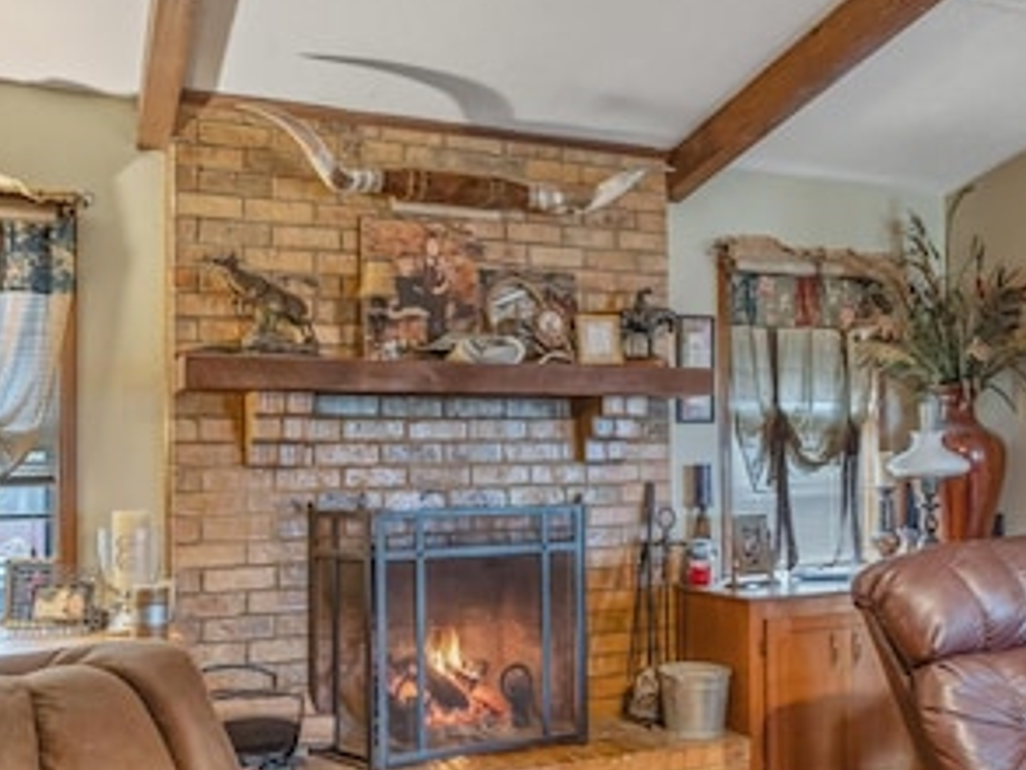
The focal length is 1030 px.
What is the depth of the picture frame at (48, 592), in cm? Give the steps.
Endpoints: (2, 592), (95, 592)
Real span: about 26.7 cm
Apparent span = 95 - 2 = 93 px
Distance from the camera = focal length * real span / apparent span = 1030 * 26.7 / 93 = 295.7 cm
